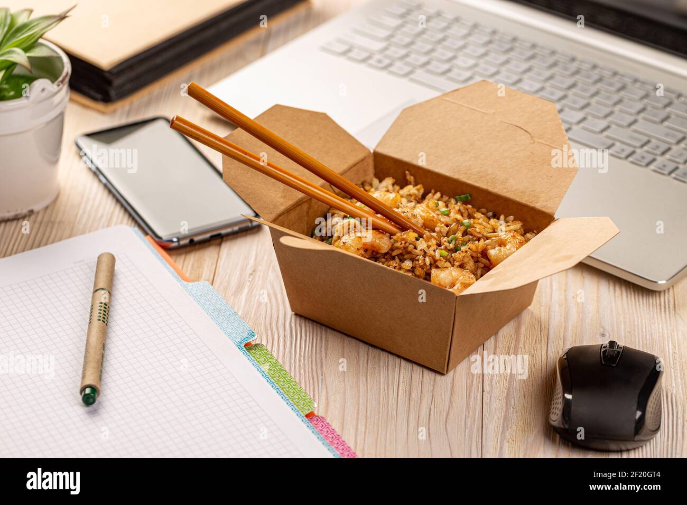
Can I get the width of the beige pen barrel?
Approx. 12 mm.
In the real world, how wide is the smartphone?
Approx. 78 mm.
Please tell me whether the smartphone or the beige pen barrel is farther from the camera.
The smartphone.
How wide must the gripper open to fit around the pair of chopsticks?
Approx. 24 mm.
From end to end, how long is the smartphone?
Approx. 148 mm.
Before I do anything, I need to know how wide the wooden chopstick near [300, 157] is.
Approx. 8 mm.
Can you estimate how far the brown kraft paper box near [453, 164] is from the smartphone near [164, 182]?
Approx. 239 mm.
